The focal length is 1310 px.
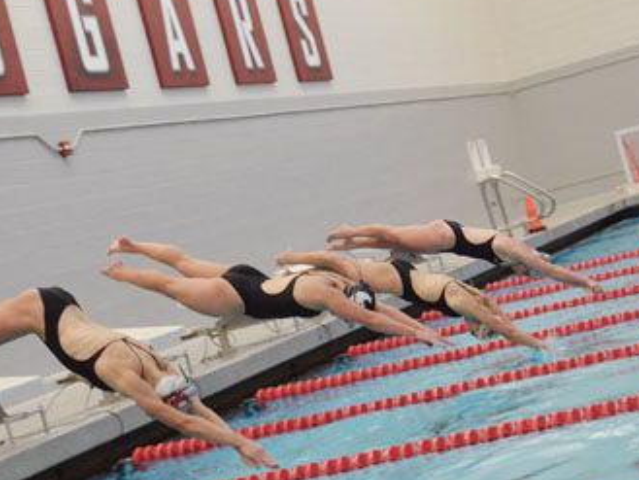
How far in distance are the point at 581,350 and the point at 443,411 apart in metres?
1.05

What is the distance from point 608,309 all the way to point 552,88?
12.0 meters

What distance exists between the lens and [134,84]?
430 inches

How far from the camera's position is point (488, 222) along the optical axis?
18.0 meters

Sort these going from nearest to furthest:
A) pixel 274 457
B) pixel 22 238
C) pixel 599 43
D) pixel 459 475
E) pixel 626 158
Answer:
pixel 459 475 → pixel 274 457 → pixel 22 238 → pixel 626 158 → pixel 599 43

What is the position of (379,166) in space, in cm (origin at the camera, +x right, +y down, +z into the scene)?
(69, -85, 1521)

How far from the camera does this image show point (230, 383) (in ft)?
26.2

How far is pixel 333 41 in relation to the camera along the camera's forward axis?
14.9m

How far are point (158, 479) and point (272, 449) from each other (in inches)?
23.3

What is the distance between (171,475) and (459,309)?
1.69 meters

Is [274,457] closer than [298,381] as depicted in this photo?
Yes

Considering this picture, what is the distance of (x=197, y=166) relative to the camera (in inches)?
454

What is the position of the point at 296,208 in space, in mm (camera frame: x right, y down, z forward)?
(-233, -309, 13064)

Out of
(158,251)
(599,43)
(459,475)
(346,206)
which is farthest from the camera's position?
(599,43)

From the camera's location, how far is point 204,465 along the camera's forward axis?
21.7 feet

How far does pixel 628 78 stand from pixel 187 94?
9.88 m

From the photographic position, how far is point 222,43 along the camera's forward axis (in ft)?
40.9

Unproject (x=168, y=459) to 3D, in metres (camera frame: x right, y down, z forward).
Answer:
(-0.80, 1.16, 6.93)

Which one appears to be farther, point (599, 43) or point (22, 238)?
point (599, 43)

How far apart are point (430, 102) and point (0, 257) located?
9141 millimetres

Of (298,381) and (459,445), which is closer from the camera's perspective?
(459,445)

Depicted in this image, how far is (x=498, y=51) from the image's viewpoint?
20344 millimetres

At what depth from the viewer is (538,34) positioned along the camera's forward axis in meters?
20.2
